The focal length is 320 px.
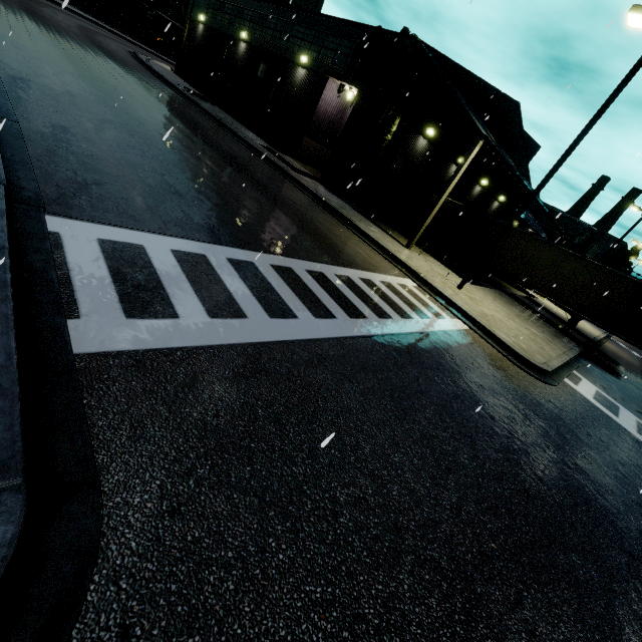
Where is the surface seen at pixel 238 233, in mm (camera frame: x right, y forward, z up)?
(-1950, 7562, 2068)

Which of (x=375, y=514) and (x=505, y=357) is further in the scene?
(x=505, y=357)

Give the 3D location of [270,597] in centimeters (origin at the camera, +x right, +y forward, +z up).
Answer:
(-37, 232, -200)

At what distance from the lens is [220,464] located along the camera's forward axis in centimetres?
292

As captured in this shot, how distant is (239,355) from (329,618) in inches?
109

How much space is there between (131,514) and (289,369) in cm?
245

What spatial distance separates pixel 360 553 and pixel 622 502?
6.36 metres

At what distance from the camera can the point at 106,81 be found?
14.5 meters

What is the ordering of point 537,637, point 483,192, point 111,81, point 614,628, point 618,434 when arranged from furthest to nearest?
point 483,192 → point 111,81 → point 618,434 → point 614,628 → point 537,637

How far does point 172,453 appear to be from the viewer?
110 inches

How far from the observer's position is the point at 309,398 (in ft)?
13.8

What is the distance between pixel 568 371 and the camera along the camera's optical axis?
12.2 metres

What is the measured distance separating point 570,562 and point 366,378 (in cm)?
343

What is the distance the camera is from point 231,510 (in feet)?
8.73

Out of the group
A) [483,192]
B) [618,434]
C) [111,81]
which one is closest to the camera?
[618,434]

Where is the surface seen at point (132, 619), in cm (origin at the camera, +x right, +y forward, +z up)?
(-112, 192, -178)

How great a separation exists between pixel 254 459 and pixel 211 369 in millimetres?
1207

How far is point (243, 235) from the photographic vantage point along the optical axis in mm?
7613

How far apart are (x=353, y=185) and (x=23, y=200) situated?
1701 centimetres

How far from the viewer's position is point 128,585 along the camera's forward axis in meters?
2.02

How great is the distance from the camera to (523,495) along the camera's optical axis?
4750mm

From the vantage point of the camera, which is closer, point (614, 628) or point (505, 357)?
point (614, 628)
